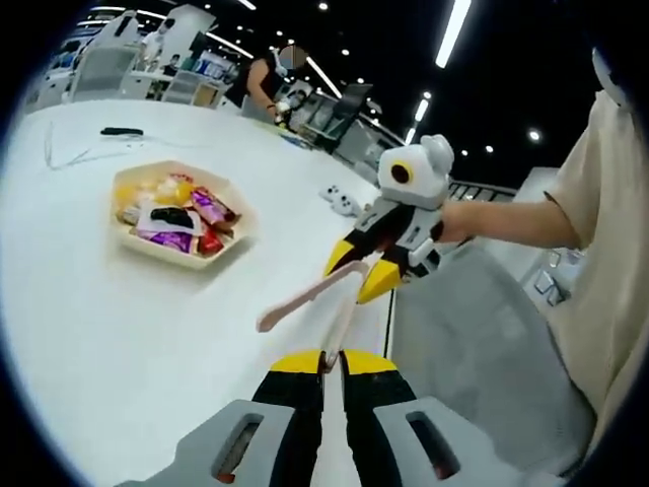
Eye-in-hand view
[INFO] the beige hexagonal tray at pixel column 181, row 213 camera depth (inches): 7.6
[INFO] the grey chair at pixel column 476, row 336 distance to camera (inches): 9.8
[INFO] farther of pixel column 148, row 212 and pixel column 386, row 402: pixel column 148, row 212
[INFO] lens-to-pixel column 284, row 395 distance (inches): 2.4
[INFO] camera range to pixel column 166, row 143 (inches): 13.6
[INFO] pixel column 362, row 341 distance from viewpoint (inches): 10.3
